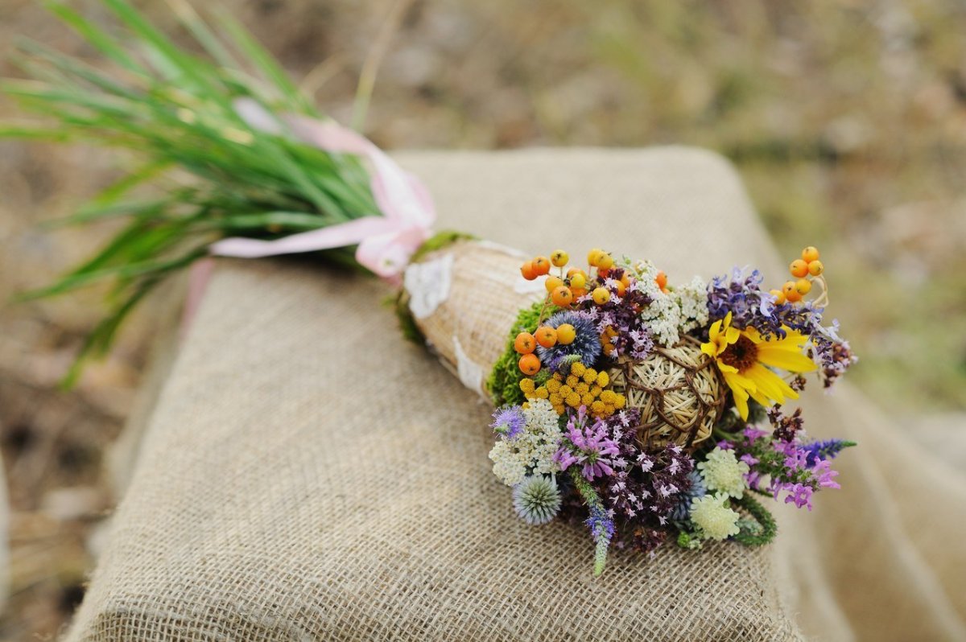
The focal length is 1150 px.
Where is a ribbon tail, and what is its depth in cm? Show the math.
Location: (305, 240)
Edge pixels: (212, 253), (398, 226)
Apparent span = √((398 − 212)² + (253 − 226)²) = 188 px
Actual span ≈ 10.8 cm
Depth = focal length × actual span / apparent span = 1150 × 10.8 / 188 = 66.1 cm
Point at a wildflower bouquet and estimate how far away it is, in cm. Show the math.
Location: (654, 397)
Edge pixels: (430, 339), (851, 444)
Apparent span = √((851 − 430)² + (444 − 339)²) = 434 px
Actual span ≈ 18.6 cm
Depth = focal length × actual span / apparent span = 1150 × 18.6 / 434 = 49.3 cm
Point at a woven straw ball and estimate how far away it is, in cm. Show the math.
Location: (672, 394)
Edge pixels: (623, 361), (715, 421)
Apparent span = √((715 − 623)² + (421 − 361)²) = 110 px
Actual span ≈ 4.7 cm
Depth = focal length × actual span / apparent span = 1150 × 4.7 / 110 = 49.1 cm
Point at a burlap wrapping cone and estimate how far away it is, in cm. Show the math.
Location: (468, 304)
Edge pixels: (463, 383), (474, 240)
Apparent span = √((474 − 463)² + (383 − 240)²) = 143 px
Actual span ≈ 7.2 cm
Depth = focal length × actual span / apparent span = 1150 × 7.2 / 143 = 57.9 cm
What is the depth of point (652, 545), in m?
0.489
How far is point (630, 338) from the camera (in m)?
0.489
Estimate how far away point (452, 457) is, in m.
0.565
